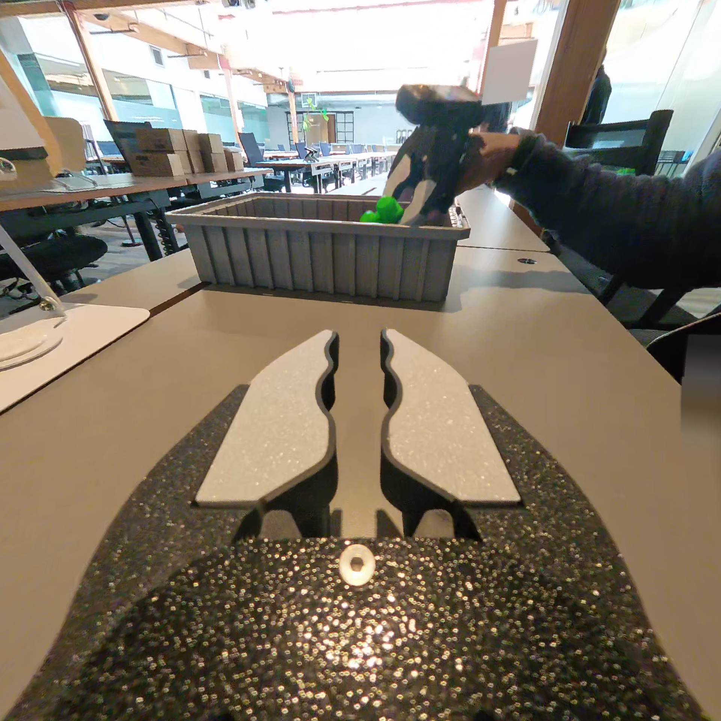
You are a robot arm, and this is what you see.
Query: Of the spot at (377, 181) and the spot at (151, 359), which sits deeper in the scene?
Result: spot at (377, 181)
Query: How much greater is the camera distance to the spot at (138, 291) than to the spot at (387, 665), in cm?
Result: 41.5
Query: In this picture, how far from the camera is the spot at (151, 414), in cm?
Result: 24.8
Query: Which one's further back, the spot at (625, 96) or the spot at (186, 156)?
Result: spot at (625, 96)
